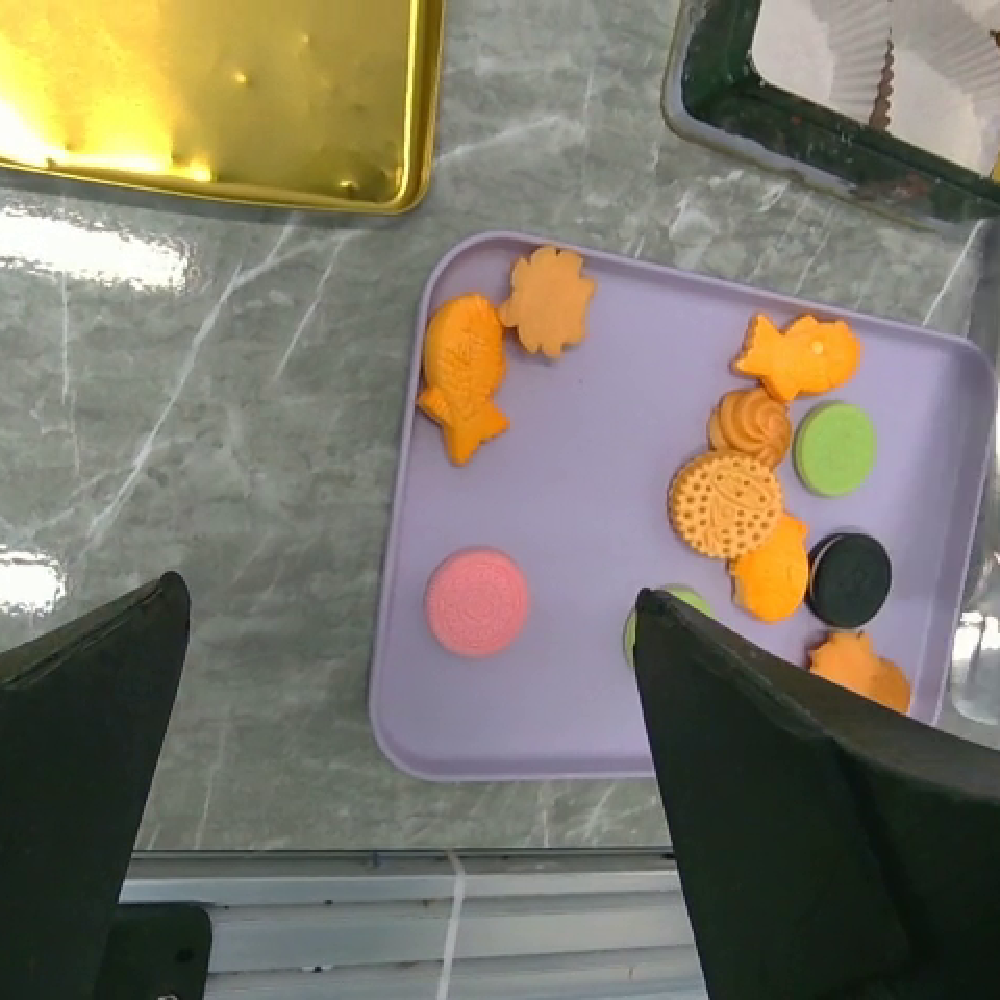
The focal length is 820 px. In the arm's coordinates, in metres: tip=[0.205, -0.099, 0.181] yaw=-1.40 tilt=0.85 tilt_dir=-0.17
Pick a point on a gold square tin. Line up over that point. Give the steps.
Gold square tin: at (288, 103)
Spot straight below the gripper: (266, 508)
Gap right in the image ~ 0.007 m
Gap up in the image ~ 0.147 m
Image right, in the arm's axes = (cos(yaw), sin(yaw)) = (cos(-1.40), sin(-1.40)) = (0.170, -0.985)
Image up, in the arm's axes = (-sin(yaw), cos(yaw)) = (0.985, 0.170)
Move = gap right * image right + gap up * image up = 0.007 * (0.170, -0.985) + 0.147 * (0.985, 0.170) = (0.146, 0.018) m
Target = tip + move = (0.205, -0.099) + (0.146, 0.018) = (0.351, -0.081) m
Length of the move = sqrt(0.146**2 + 0.018**2) = 0.147 m
Lined up before the move (within 0.02 m)? 0.147 >= 0.02, so no
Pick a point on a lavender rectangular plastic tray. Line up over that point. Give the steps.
Lavender rectangular plastic tray: at (565, 490)
Spot straight below the gripper: (266, 508)
Gap right in the image ~ 0.125 m
Gap up in the image ~ 0.006 m
Image right, in the arm's axes = (cos(yaw), sin(yaw)) = (cos(-1.40), sin(-1.40)) = (0.170, -0.985)
Image up, in the arm's axes = (-sin(yaw), cos(yaw)) = (0.985, 0.170)
Move = gap right * image right + gap up * image up = 0.125 * (0.170, -0.985) + 0.006 * (0.985, 0.170) = (0.027, -0.122) m
Target = tip + move = (0.205, -0.099) + (0.027, -0.122) = (0.232, -0.221) m
Length of the move = sqrt(0.027**2 + (-0.122)**2) = 0.125 m
Lined up before the move (within 0.02 m)? 0.125 >= 0.02, so no
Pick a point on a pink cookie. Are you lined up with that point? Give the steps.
Pink cookie: at (478, 584)
Spot straight below the gripper: (266, 508)
Gap right in the image ~ 0.084 m
Gap up in the image ~ -0.032 m
Image right, in the arm's axes = (cos(yaw), sin(yaw)) = (cos(-1.40), sin(-1.40)) = (0.170, -0.985)
Image up, in the arm's axes = (-sin(yaw), cos(yaw)) = (0.985, 0.170)
Move = gap right * image right + gap up * image up = 0.084 * (0.170, -0.985) + (-0.032) * (0.985, 0.170) = (-0.017, -0.088) m
Target = tip + move = (0.205, -0.099) + (-0.017, -0.088) = (0.188, -0.187) m
Length of the move = sqrt((-0.017)**2 + (-0.088)**2) = 0.090 m
Lined up (within 0.02 m)? 0.090 >= 0.02, so no
